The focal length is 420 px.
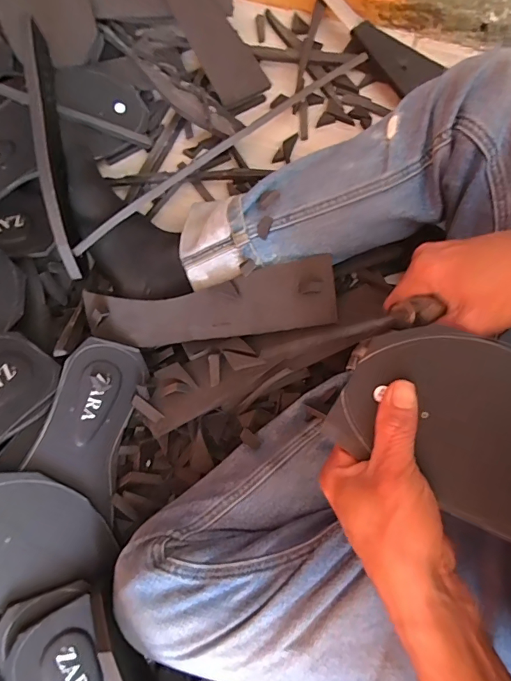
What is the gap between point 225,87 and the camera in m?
0.521

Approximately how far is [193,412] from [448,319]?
0.252m

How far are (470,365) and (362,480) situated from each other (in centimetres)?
9.7

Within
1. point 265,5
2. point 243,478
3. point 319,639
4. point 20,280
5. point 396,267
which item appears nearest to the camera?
point 319,639

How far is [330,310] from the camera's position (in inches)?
17.11

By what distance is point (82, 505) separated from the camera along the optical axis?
385 mm

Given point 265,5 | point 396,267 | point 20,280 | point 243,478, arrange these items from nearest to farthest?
1. point 243,478
2. point 20,280
3. point 396,267
4. point 265,5

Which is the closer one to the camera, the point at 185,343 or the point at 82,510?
the point at 82,510

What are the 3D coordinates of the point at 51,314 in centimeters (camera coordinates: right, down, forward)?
(-22.1, -2.8, 45.8)

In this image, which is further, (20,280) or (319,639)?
(20,280)

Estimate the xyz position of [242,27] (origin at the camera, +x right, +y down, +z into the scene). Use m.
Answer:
(-0.017, -0.412, 0.557)

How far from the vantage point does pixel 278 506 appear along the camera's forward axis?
0.363 m

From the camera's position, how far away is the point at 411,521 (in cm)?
22.9

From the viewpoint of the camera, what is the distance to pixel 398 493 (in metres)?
0.234

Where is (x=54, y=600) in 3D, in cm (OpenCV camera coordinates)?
(-16.6, 21.4, 34.9)

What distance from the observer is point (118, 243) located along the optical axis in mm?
442

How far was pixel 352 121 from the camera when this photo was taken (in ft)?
1.758

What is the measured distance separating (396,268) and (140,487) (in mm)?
368

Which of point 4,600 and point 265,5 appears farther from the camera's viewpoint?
point 265,5

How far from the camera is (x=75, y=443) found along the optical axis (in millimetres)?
397

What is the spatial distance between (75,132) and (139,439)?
0.369 m

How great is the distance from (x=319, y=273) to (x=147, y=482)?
270 millimetres

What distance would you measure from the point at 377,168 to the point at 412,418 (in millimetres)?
256
